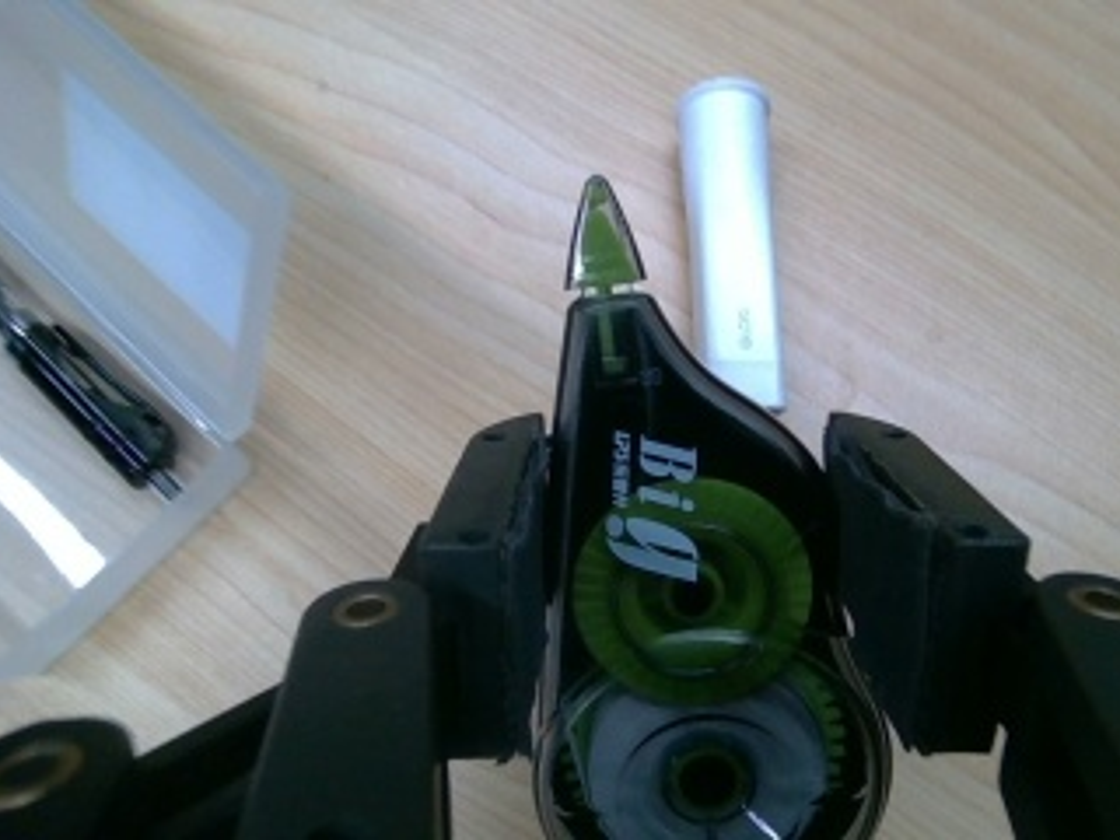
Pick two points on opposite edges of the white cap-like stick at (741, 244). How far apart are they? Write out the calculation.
Actual size ≈ 2.1 cm
Opposite edges: (691, 248), (772, 243)
Size in pixels = √((772 − 691)² + (248 − 243)²) = 81 px
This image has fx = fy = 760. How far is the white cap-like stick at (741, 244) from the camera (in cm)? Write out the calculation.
Distance = focal length × actual size / size in pixels = 760 × 2.1 / 81 = 19.7 cm
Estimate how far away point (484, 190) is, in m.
0.217
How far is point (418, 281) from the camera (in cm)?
20.9
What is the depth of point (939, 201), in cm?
22.5
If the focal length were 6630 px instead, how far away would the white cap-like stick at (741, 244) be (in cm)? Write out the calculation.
Distance = focal length × actual size / size in pixels = 6630 × 2.1 / 81 = 171.9 cm
